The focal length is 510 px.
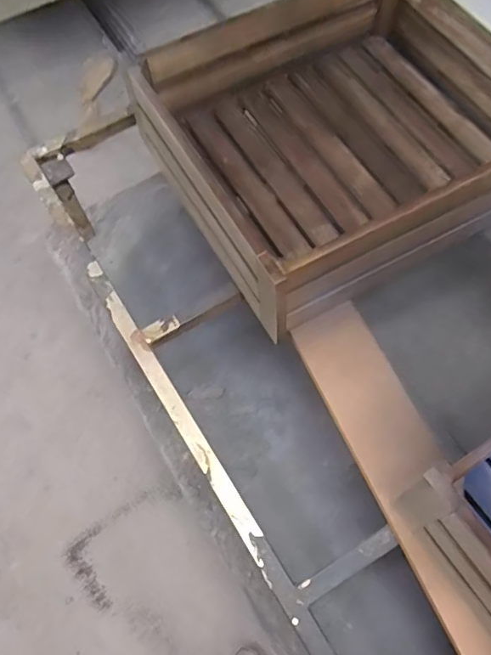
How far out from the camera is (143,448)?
1404 millimetres

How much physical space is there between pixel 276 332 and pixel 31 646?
1046 millimetres

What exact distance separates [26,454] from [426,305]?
1.140m

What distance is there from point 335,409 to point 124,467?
833 millimetres

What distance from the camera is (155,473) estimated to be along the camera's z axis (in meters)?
1.373

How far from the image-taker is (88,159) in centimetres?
169.1

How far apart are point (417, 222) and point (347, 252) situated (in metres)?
0.118

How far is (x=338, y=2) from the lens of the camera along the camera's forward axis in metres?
1.015

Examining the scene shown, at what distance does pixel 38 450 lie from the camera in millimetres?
1439

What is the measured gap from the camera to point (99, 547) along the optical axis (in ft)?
4.295

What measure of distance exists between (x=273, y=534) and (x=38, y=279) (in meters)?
1.183

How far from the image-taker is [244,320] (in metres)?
1.091

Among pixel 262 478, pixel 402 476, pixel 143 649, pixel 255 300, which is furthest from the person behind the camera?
pixel 143 649

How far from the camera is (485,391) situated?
102.5 cm

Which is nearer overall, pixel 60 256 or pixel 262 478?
pixel 262 478

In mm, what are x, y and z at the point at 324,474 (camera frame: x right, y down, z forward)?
(152, 285, 951)

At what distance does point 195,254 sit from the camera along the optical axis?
1.210m

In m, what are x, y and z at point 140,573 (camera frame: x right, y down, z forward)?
(-0.274, 0.641, 1.276)

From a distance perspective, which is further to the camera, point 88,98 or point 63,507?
point 88,98

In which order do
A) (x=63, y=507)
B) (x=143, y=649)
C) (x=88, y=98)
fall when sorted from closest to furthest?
(x=143, y=649) → (x=63, y=507) → (x=88, y=98)

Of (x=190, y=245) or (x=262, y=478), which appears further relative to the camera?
(x=190, y=245)

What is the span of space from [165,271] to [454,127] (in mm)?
664

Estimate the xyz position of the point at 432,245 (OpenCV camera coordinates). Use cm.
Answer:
(31.2, -13.4, 85.5)
